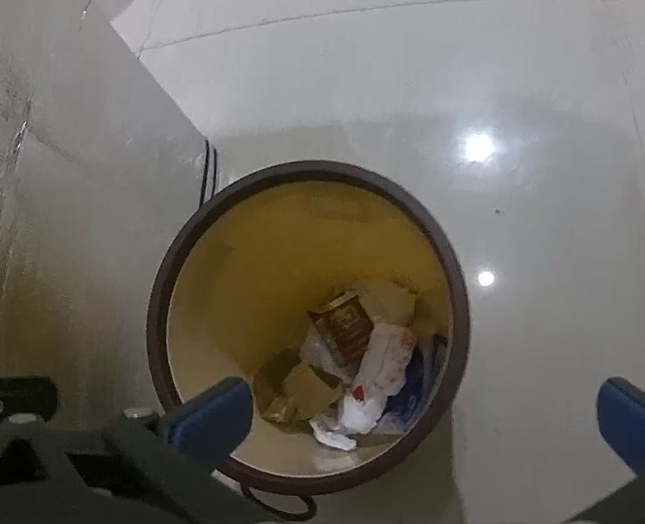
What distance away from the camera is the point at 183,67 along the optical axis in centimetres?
85.8

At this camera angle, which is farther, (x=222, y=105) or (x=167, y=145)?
(x=222, y=105)

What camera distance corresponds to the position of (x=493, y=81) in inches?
27.39

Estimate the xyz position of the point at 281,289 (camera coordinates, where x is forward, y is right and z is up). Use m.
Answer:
(0.570, -0.044, -0.029)

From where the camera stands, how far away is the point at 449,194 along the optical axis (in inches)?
26.13

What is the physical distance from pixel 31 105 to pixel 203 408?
0.39m

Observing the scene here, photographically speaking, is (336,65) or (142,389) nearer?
(142,389)

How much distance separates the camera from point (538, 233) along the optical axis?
0.62 m

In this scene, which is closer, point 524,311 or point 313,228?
point 313,228

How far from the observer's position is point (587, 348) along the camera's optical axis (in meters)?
0.56

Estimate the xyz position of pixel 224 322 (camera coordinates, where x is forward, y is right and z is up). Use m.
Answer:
(0.511, -0.095, -0.058)

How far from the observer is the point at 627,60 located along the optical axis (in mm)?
651

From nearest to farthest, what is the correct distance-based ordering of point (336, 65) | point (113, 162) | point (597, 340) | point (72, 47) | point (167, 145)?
point (72, 47), point (113, 162), point (597, 340), point (167, 145), point (336, 65)

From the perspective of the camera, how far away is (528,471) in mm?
542

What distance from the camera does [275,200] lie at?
1.495 ft

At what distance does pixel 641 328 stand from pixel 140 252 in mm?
584

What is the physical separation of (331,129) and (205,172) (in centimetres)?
18.6

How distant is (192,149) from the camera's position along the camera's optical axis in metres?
0.70

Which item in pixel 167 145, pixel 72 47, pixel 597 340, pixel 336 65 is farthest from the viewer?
pixel 336 65

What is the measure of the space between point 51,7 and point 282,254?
0.33 m

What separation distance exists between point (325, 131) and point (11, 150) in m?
0.46

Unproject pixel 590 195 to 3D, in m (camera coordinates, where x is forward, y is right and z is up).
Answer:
(0.612, 0.336, 0.085)

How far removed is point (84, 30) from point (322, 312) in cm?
39.8
